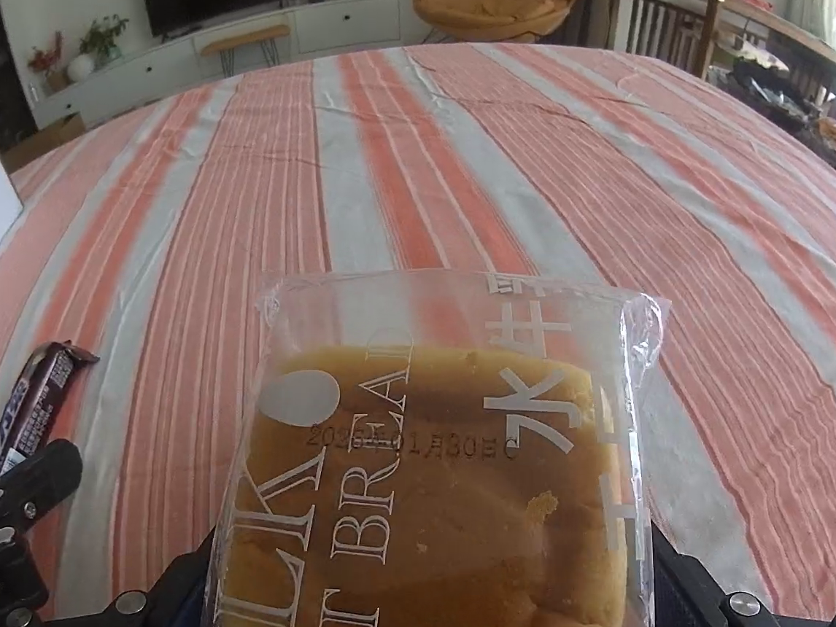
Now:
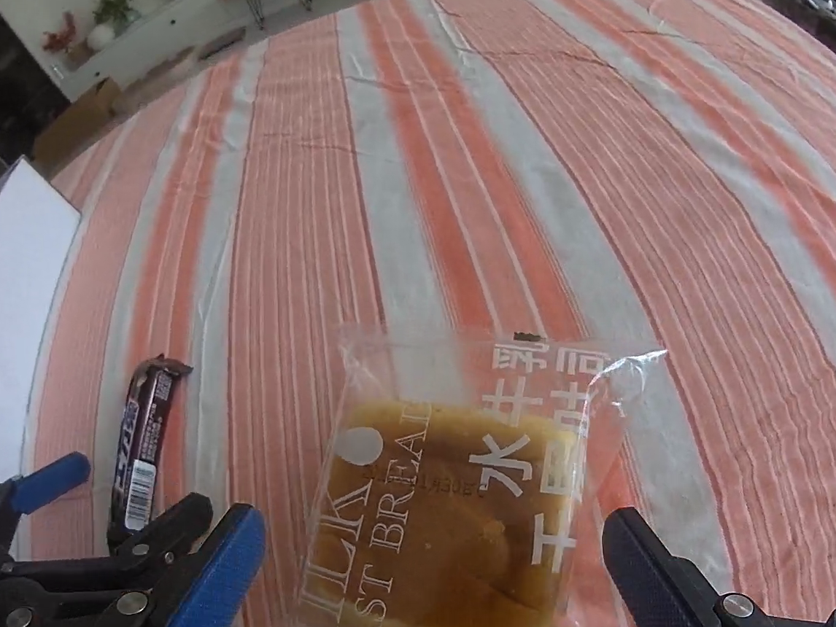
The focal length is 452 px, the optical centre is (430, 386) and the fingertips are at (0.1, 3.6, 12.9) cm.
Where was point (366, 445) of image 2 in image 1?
[313, 396]
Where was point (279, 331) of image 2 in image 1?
[208, 324]
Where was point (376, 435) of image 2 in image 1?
[329, 380]
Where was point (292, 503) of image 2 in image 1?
[195, 536]
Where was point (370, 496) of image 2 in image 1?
[323, 474]
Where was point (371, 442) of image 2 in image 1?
[321, 391]
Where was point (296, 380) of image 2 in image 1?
[220, 380]
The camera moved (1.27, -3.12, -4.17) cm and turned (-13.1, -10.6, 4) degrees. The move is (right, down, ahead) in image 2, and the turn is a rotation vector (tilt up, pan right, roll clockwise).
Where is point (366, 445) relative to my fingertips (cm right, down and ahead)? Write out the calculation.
Same point in image 1: (313, 396)
Lens distortion: small
With the camera's turn undone = (313, 396) rotated by (13.1, 10.6, -4) degrees = (395, 298)
Shift in y = 298 − 445 = -147 px
Pixels from centre = 298 − 386 = -88 px
Depth = (focal length × move down − pixels from centre × move ahead) / shift = (452 × (-3.12) − (-88) × (-4.17)) / (-147) = (-1410.24 − 366.96) / (-147) = -1777.2 / (-147) = 12.1 cm
Right of the camera = (x − centre x) × depth / focal length = (366 − 430) × 12.1 / 452 = -1.7 cm
Down from the camera = (y − centre y) × depth / focal length = (445 − 386) × 12.1 / 452 = 1.6 cm
From the fingertips = (right, down, depth) − fingertips = (-1.7, 1.6, 12.1) − (0.1, 3.6, 12.9) = (-1.8, -2.0, -0.8) cm
Between the fingers? no
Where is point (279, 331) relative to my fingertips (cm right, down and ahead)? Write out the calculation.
Same point in image 1: (208, 324)
Lens distortion: significant, but it mostly cancels in the depth
With the camera's turn undone = (208, 324) rotated by (13.1, 10.6, -4) degrees = (288, 235)
Shift in y = 235 − 331 = -96 px
Pixels from centre = 235 − 386 = -151 px
Depth = (focal length × move down − pixels from centre × move ahead) / shift = (452 × (-3.12) − (-151) × (-4.17)) / (-96) = (-1410.24 − 629.67) / (-96) = -2039.91 / (-96) = 21.2 cm
Right of the camera ≈ -7.4 cm
Down from the camera ≈ -2.7 cm
From the fingertips = (right, down, depth) − fingertips = (-7.4, -2.7, 21.2) − (0.1, 3.6, 12.9) = (-7.5, -6.3, 8.3) cm
Between the fingers? no
